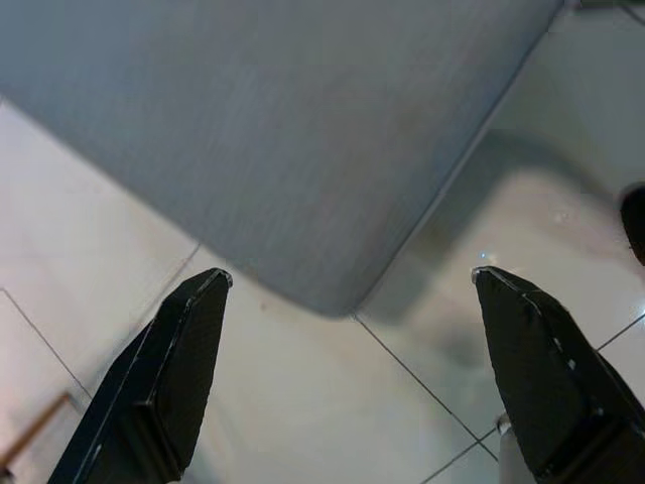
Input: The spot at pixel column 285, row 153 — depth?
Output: About 0.318 metres
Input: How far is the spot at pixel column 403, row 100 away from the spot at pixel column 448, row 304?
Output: About 0.461 metres
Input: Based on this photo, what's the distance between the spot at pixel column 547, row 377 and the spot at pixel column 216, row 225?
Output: About 0.302 metres
